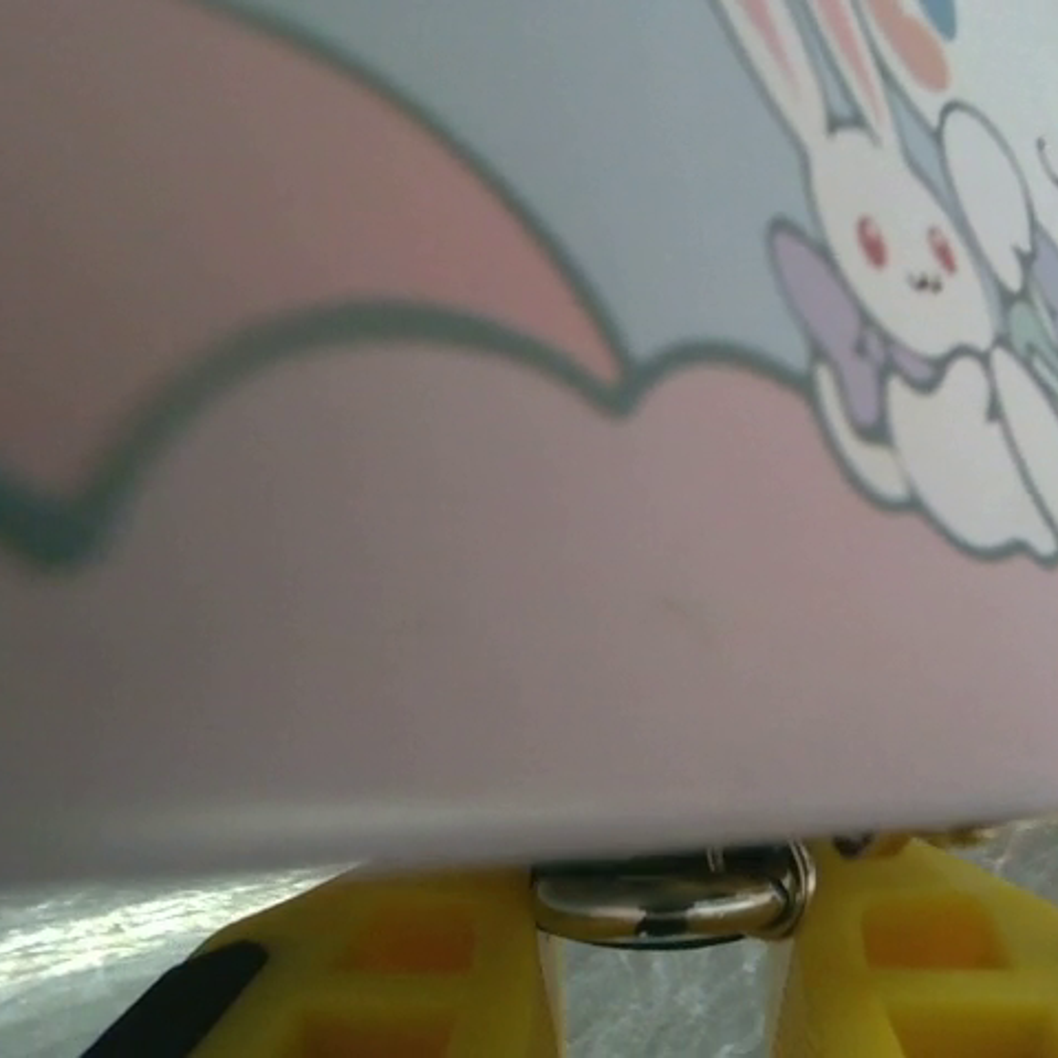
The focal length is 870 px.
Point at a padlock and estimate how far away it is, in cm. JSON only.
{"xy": [671, 893], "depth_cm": 6.8}
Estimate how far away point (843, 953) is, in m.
0.065
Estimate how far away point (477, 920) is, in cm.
7.0
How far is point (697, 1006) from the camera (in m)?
0.198
